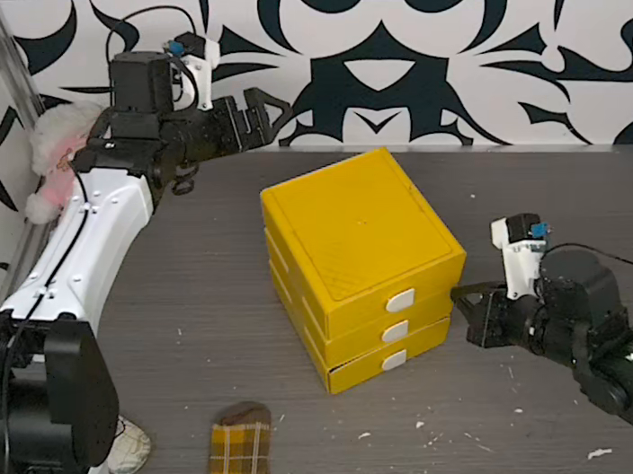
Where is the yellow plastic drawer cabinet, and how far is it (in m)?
(365, 274), 0.801 m
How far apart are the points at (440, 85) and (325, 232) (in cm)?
45.8
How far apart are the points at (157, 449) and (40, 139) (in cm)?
55.1
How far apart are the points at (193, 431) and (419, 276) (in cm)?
37.1
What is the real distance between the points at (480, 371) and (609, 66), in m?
0.569
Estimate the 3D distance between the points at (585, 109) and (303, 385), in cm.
69.7
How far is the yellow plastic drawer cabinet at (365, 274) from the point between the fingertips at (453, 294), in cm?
11.5
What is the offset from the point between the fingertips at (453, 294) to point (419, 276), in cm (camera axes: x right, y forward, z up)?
-4.5, -3.0, 2.3
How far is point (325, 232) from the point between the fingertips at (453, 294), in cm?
17.3
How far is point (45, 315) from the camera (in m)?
0.501
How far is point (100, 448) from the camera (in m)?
0.529
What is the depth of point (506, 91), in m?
1.176
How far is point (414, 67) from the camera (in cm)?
114.8
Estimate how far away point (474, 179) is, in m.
1.256
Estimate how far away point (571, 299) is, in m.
0.634
